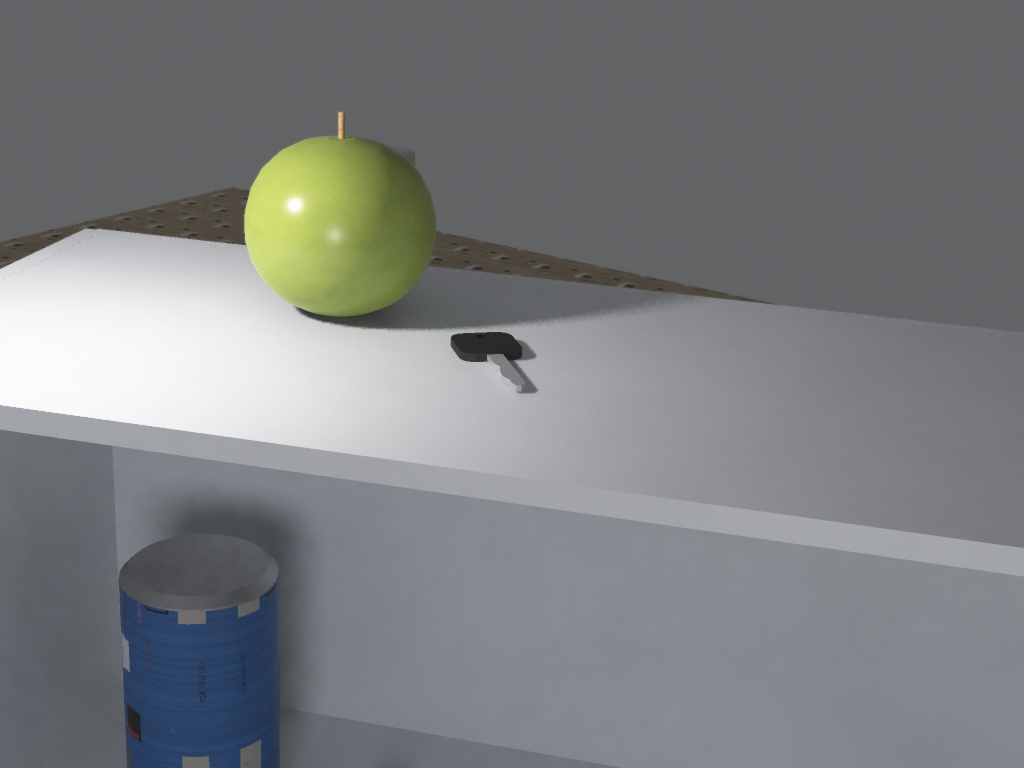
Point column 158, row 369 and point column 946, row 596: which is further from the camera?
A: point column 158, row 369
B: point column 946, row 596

B: point column 946, row 596

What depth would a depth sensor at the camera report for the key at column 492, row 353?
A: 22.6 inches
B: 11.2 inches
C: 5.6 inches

A: 22.6 inches

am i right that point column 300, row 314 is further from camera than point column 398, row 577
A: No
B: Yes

A: No

